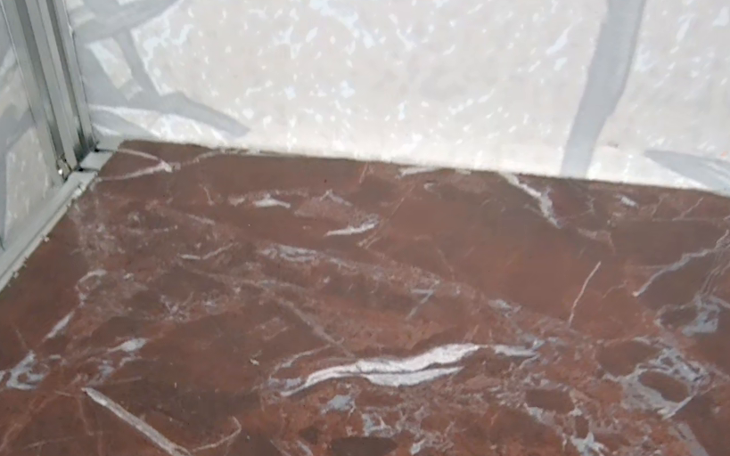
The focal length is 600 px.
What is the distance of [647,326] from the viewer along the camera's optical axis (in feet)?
1.064

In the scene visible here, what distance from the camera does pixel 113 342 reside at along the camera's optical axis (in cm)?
28.4

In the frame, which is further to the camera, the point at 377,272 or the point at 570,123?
the point at 570,123

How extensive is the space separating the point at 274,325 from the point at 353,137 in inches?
8.19

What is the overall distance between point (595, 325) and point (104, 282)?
0.261 m

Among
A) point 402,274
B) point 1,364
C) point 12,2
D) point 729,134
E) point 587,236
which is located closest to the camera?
point 1,364

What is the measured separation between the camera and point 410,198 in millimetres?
407

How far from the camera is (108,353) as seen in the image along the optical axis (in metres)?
0.278

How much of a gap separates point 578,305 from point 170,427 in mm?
217

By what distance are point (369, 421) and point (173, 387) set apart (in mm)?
92

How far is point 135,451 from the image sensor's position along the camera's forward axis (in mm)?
235

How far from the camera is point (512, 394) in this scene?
281 mm

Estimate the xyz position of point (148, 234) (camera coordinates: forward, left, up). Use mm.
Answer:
(359, 135, -4)

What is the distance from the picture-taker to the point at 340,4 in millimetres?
437

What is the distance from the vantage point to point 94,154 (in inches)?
18.08

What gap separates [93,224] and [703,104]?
1.313 feet

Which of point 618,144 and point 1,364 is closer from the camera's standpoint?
point 1,364

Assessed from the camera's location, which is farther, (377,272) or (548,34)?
(548,34)

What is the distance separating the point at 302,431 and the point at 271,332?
6.1cm

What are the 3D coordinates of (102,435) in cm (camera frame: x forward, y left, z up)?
(23.9, 11.5, -8.4)

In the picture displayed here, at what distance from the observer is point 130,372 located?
10.58 inches

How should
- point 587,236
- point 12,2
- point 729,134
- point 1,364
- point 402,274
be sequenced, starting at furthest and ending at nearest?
point 729,134 → point 12,2 → point 587,236 → point 402,274 → point 1,364

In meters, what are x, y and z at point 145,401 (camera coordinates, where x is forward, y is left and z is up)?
(0.256, 0.101, -0.074)
